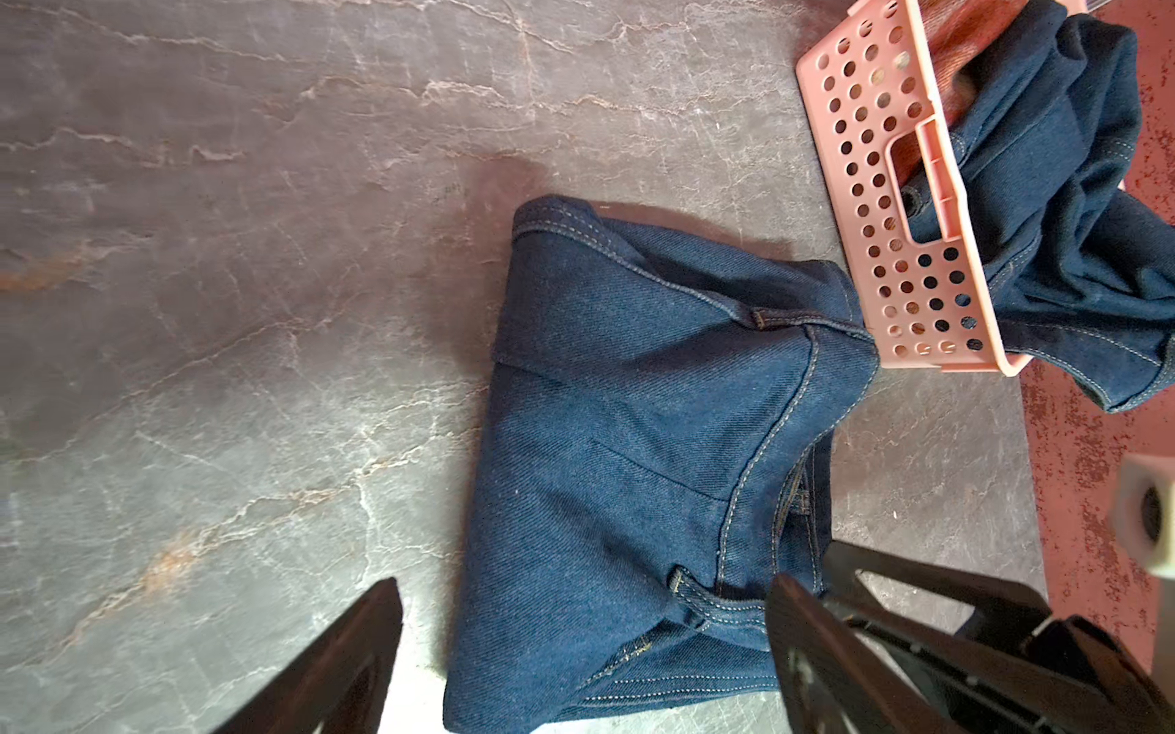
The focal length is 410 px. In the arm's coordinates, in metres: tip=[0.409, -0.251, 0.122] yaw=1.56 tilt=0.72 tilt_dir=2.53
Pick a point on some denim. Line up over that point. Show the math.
Denim: at (687, 358)
Going straight down, the gripper lands at: (496, 527)
Error right in the picture ≈ 0.073 m
Error up in the picture ≈ 0.062 m
Picture right, in the arm's axes = (cos(yaw), sin(yaw)) = (cos(1.56), sin(1.56)) = (0.011, 1.000)
Picture up, in the arm's axes = (-sin(yaw), cos(yaw)) = (-1.000, 0.011)
Move = error right * picture right + error up * picture up = 0.073 * (0.011, 1.000) + 0.062 * (-1.000, 0.011) = (-0.061, 0.074) m
New position = tip + move = (0.409, -0.251) + (-0.061, 0.074) = (0.348, -0.177) m
Distance to move = sqrt((-0.061)^2 + 0.074^2) = 0.096 m
Lined up to begin with (within 0.02 m)? 0.096 >= 0.02, so no
